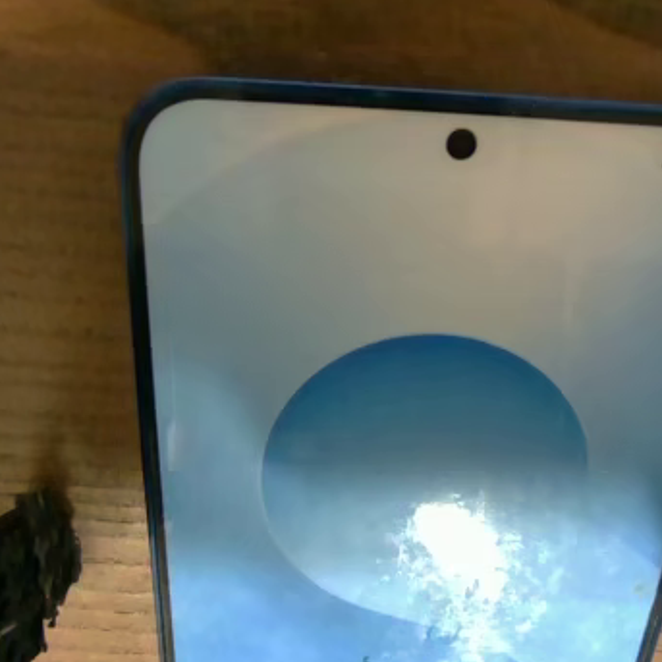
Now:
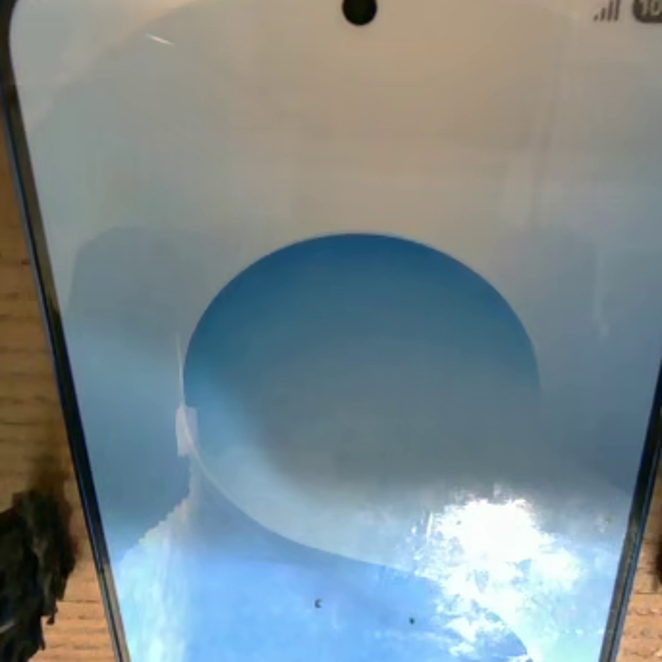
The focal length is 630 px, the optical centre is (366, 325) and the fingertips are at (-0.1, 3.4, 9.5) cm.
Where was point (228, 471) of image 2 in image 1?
[293, 535]
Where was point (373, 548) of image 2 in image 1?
[423, 610]
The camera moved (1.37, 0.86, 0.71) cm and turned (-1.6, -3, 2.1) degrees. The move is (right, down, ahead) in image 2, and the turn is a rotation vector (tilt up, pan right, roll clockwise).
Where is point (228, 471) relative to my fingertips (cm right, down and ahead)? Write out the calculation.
Same point in image 1: (293, 535)
Lens distortion: small
With the camera's turn undone = (293, 535) rotated by (1.6, 3, -2.1) degrees = (334, 517)
Parallax in x = 334 − 228 = 106 px
Pixels from centre = 334 − 366 = -32 px
Depth = (focal length × move right − pixels from centre × move ahead) / parallax = (630 × 1.37 − (-32) × 0.71) / 106 = (863.1 − (-22.72)) / 106 = 885.82 / 106 = 8.4 cm
Right of the camera = (x − centre x) × depth / focal length = (228 − 366) × 8.4 / 630 = -1.8 cm
Down from the camera = (y − centre y) × depth / focal length = (471 − 325) × 8.4 / 630 = 1.9 cm
From the fingertips = (right, down, depth) − fingertips = (-1.8, 1.9, 8.4) − (-0.1, 3.4, 9.5) = (-1.7, -1.5, -1.1) cm
If I closed now, would that point be between the fingertips? maybe
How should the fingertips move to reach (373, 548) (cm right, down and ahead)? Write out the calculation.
Same point in image 1: (423, 610)
Lens distortion: small
With the camera's turn undone = (423, 610) rotated by (1.6, 3, -2.1) degrees = (466, 588)
Parallax in x = 466 − 373 = 93 px
Pixels from centre = 466 − 366 = 100 px
Depth = (focal length × move right − pixels from centre × move ahead) / parallax = (630 × 1.37 − 100 × 0.71) / 93 = (863.1 − 71) / 93 = 792.1 / 93 = 8.5 cm
Right of the camera = (x − centre x) × depth / focal length = (373 − 366) × 8.5 / 630 = 0.1 cm
Down from the camera = (y − centre y) × depth / focal length = (548 − 325) × 8.5 / 630 = 3.0 cm
From the fingertips = (right, down, depth) − fingertips = (0.1, 3.0, 8.5) − (-0.1, 3.4, 9.5) = (0.2, -0.4, -1.0) cm
If I closed now, would that point be between the fingertips? yes
